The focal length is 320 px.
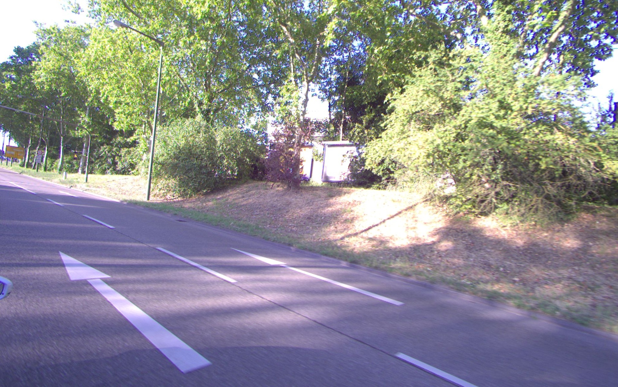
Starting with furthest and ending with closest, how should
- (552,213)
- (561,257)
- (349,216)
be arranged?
(349,216), (552,213), (561,257)

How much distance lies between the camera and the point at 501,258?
8813 millimetres

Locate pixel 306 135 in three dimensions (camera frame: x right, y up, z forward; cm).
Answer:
(-19, 347, 1715)

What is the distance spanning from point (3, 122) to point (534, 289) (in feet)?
332

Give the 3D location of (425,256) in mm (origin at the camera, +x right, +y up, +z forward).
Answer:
(3412, -1539, 9415)

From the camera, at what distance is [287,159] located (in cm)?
1742

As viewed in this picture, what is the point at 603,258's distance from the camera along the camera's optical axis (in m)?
8.22

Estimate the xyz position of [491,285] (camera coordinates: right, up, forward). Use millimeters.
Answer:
(4136, -1822, 7240)

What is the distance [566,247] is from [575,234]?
0.94m

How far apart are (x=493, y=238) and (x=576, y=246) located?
2.01m

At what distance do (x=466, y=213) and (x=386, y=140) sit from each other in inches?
151

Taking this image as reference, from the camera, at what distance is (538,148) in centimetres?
902

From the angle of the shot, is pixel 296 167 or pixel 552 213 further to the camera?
pixel 296 167

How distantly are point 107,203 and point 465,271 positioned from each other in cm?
1850

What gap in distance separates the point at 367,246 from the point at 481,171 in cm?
408

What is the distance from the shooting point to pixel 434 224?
11.5 metres

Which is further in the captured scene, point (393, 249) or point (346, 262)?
point (393, 249)

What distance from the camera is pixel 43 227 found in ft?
26.3

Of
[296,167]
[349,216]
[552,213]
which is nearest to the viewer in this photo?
[552,213]

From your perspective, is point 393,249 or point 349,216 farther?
point 349,216

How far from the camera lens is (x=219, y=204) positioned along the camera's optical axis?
61.1ft

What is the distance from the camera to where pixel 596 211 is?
10600 mm

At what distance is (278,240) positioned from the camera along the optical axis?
10608 millimetres
